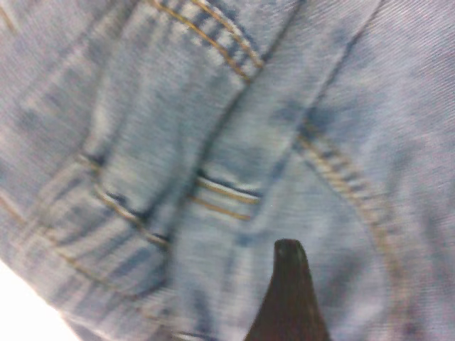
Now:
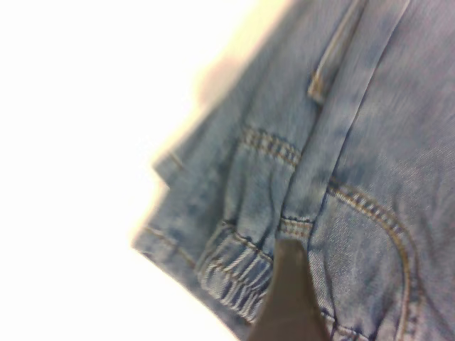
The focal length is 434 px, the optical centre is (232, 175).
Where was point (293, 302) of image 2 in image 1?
on the gripper
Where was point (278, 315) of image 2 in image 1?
on the gripper
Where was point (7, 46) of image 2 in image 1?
out of view
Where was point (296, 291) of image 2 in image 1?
on the gripper
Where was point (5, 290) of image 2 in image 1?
out of view
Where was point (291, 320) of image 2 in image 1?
on the gripper
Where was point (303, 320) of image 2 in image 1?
on the gripper
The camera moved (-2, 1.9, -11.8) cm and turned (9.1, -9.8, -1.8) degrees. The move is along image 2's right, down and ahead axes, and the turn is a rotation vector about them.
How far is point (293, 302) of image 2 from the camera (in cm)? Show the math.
Match in image 1: it moves with the camera, so can't triangulate
Estimated depth ≈ 9.2 cm
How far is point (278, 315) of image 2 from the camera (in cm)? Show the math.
Match in image 1: it moves with the camera, so can't triangulate
Estimated depth ≈ 8.8 cm
